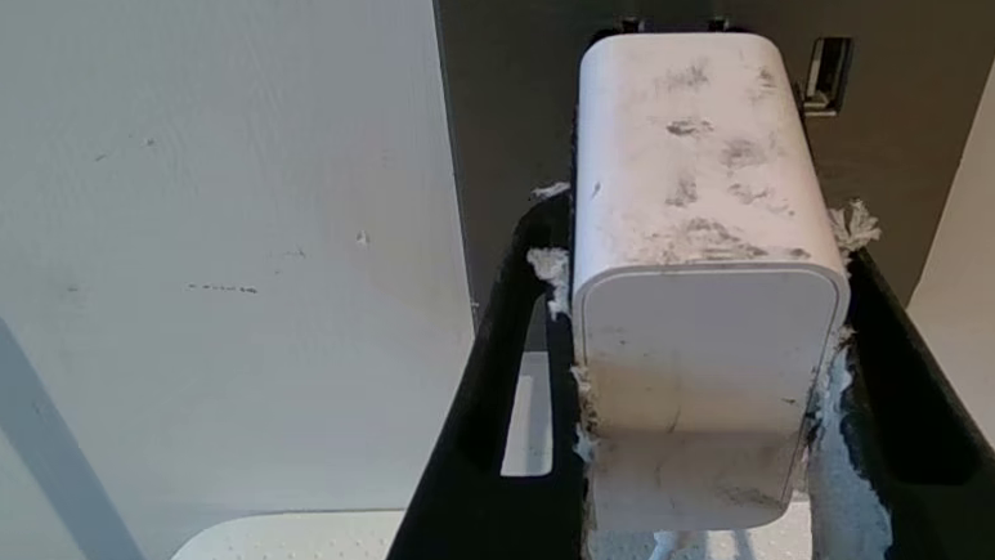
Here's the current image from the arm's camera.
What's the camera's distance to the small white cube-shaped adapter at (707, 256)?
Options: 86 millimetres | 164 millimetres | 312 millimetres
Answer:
86 millimetres
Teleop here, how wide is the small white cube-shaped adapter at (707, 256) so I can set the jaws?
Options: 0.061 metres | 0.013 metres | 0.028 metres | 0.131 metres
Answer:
0.028 metres
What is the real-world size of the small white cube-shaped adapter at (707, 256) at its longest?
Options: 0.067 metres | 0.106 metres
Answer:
0.067 metres
